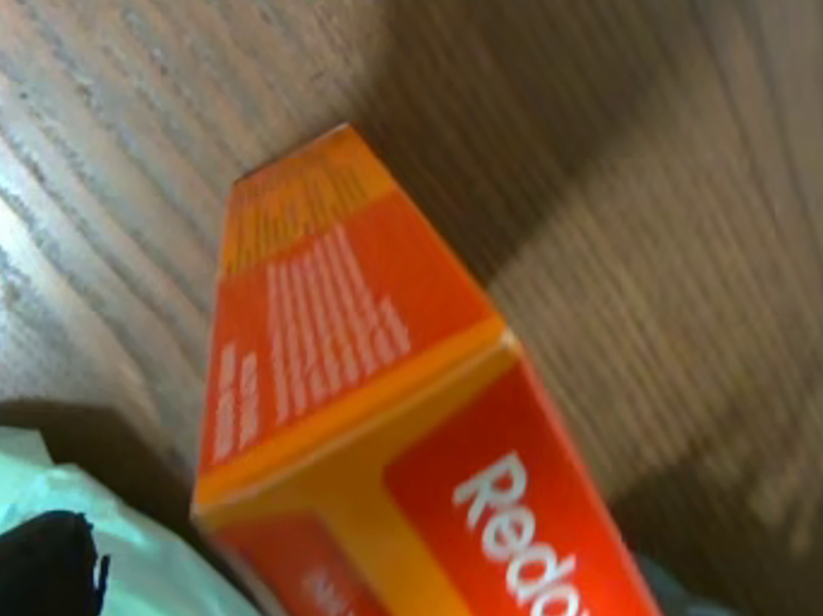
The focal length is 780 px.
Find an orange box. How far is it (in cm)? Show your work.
Position in the image: (401, 506)
Opposite edges: (242, 565), (550, 402)
Size in pixels = sqrt((550 - 242)^2 + (565 - 402)^2) = 348 px
Real size ≈ 3.6 cm
Distance = focal length * real size / size in pixels = 780 * 3.6 / 348 = 8.1 cm
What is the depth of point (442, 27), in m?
0.209
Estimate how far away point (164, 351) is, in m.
0.217
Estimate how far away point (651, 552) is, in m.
0.291
